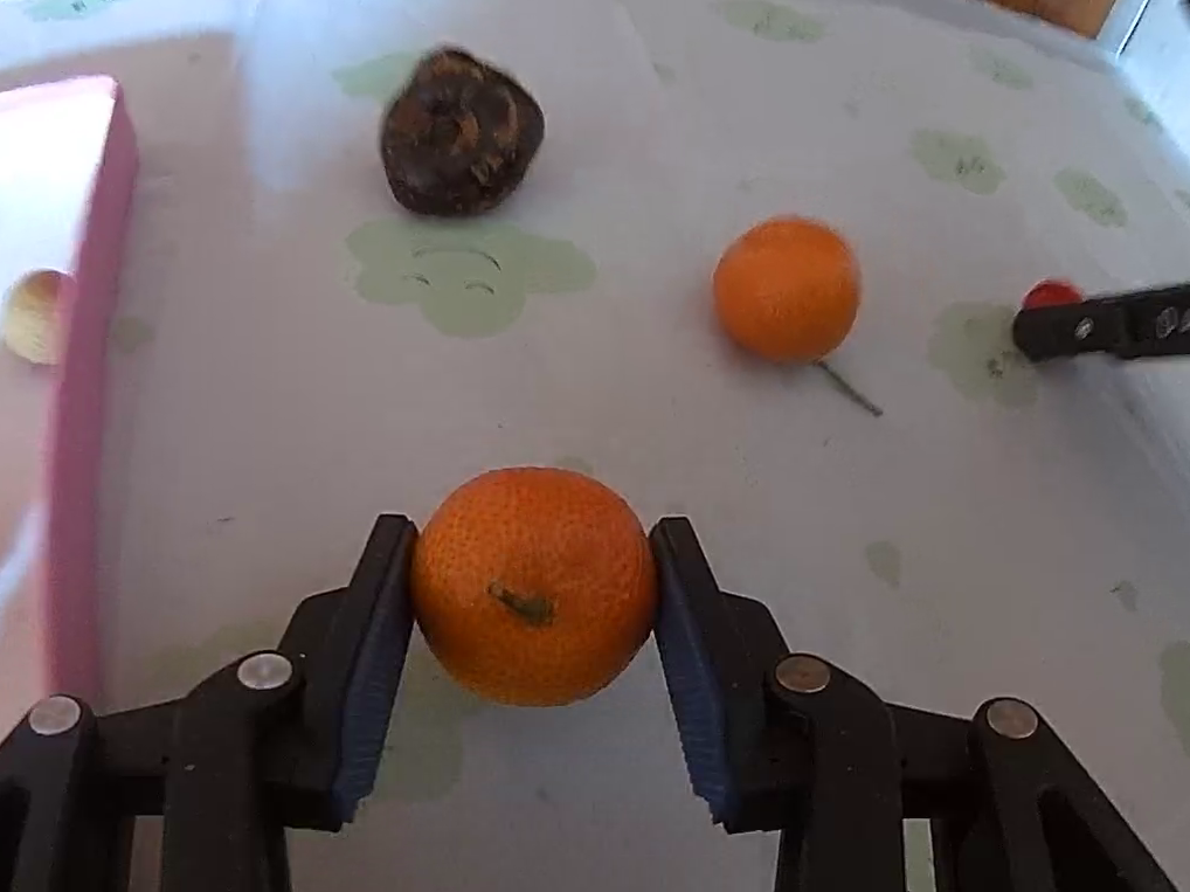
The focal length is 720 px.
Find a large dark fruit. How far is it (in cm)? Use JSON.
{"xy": [461, 133], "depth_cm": 20.2}
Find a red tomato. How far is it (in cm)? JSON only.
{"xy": [1051, 292], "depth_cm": 21.3}
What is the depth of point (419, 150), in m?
0.20
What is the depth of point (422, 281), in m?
0.20
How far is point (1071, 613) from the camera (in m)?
0.15
